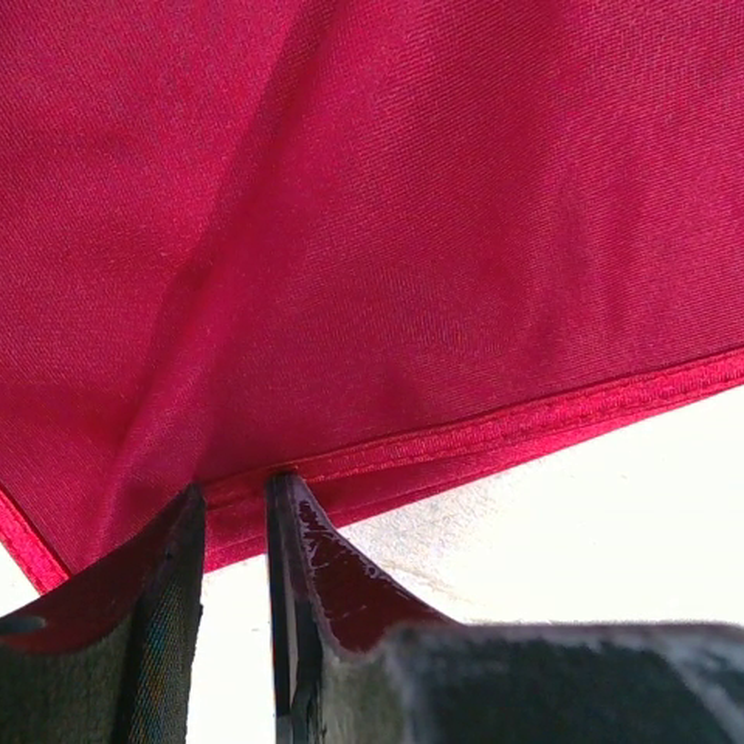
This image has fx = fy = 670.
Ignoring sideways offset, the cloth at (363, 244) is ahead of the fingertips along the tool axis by 19 mm.
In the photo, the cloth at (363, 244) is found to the right of the gripper.
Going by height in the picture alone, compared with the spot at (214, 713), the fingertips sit higher.
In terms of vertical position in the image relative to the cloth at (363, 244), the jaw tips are further down.
